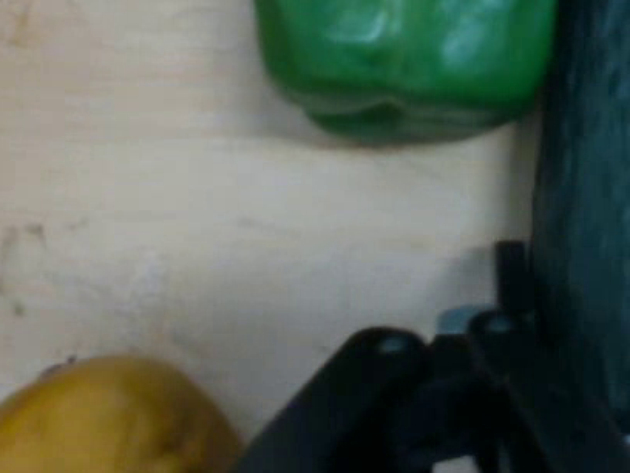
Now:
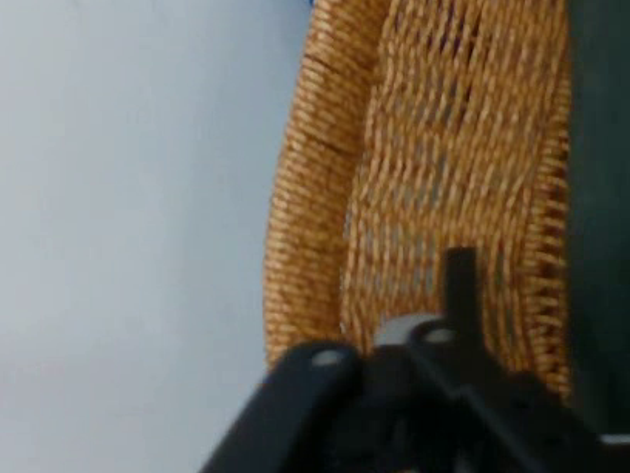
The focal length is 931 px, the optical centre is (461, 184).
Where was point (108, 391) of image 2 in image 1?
out of view
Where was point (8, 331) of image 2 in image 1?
out of view
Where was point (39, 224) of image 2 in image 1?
out of view
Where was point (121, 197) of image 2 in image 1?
out of view
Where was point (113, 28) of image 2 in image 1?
out of view
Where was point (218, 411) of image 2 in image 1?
out of view
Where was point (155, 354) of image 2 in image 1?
out of view
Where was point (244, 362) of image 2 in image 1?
out of view
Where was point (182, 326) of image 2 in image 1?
out of view
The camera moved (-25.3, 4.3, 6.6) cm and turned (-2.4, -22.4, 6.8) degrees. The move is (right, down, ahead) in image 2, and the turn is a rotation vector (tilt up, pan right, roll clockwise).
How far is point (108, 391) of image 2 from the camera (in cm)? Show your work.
In image 1: out of view, so can't triangulate
Depth ≈ 42.0 cm
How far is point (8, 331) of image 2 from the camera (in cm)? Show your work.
In image 1: out of view, so can't triangulate
Depth ≈ 38.1 cm
